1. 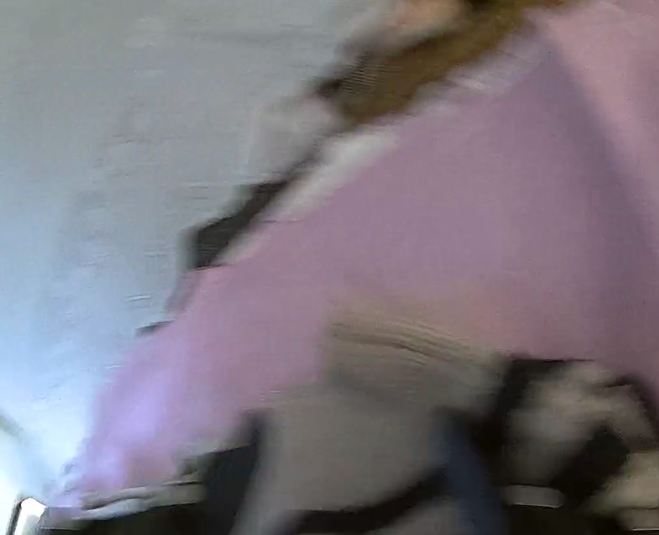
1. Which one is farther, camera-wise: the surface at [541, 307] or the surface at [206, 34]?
The surface at [206, 34].
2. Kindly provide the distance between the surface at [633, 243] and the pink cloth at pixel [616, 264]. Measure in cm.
0.8 cm.
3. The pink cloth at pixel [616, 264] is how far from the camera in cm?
8.9 cm.
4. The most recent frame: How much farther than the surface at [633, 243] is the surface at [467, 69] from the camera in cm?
19.6 cm.
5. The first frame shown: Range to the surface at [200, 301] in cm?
37.7 cm.
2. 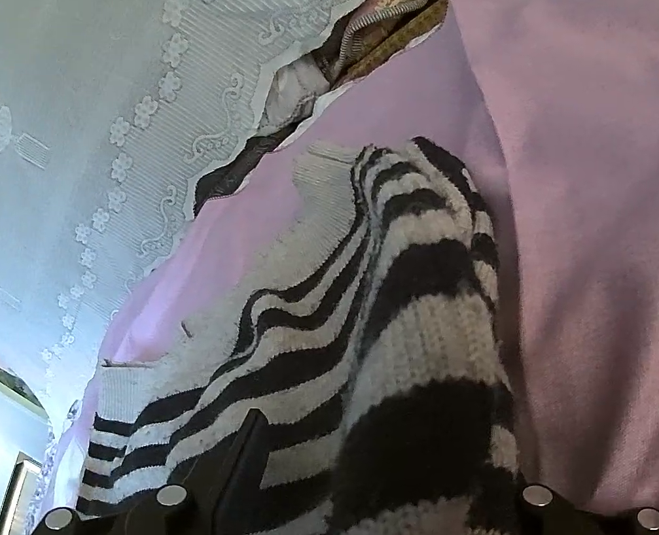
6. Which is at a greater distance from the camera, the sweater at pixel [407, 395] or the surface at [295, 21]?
The surface at [295, 21].
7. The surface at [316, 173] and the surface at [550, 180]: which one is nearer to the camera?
The surface at [550, 180].
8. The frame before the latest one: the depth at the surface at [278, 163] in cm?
42.4 cm.
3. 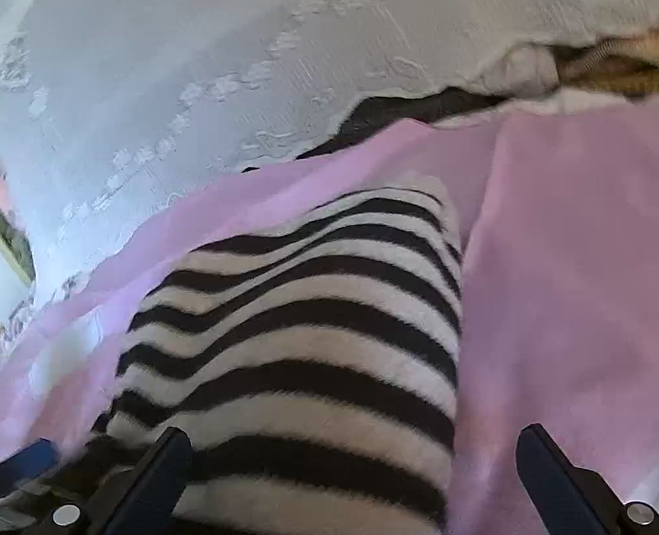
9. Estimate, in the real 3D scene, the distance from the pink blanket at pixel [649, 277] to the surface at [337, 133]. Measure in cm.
48.0 cm.
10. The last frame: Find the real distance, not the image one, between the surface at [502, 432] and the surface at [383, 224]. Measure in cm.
10.4 cm.
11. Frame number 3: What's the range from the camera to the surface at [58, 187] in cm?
76.7 cm.
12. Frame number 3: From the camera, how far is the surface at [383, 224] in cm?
18.5 cm.
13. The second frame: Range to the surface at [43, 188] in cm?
60.6 cm.
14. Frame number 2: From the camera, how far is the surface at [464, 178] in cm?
13.3 cm.
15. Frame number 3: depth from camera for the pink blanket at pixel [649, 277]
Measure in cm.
14.9 cm.
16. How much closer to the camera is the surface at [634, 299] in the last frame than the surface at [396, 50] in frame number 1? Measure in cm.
17.8 cm.
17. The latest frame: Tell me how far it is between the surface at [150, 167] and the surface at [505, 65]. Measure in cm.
60.9 cm.
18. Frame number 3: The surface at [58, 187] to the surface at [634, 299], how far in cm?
100.4 cm.
